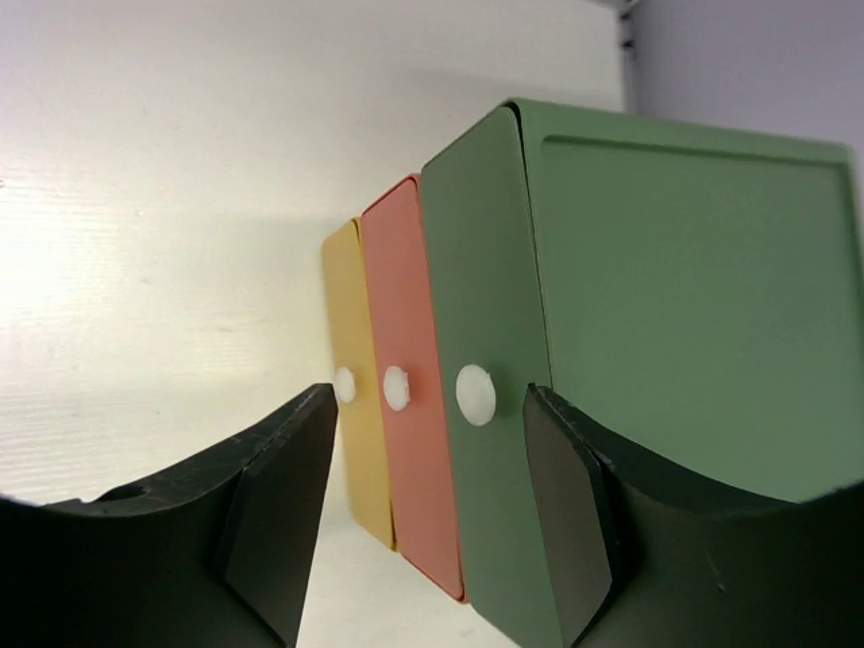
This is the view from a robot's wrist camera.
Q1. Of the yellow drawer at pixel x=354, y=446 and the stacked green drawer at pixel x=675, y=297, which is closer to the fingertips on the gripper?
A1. the stacked green drawer

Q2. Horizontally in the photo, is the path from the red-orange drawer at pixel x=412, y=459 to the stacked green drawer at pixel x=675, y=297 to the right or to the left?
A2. right

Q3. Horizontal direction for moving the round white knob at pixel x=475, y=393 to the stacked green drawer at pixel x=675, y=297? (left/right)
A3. right

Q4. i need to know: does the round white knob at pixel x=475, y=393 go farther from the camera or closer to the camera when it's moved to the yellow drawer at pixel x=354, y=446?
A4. farther

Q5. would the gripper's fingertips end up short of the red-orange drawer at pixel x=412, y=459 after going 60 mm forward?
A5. no

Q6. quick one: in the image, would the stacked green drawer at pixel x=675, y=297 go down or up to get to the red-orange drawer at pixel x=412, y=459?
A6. down

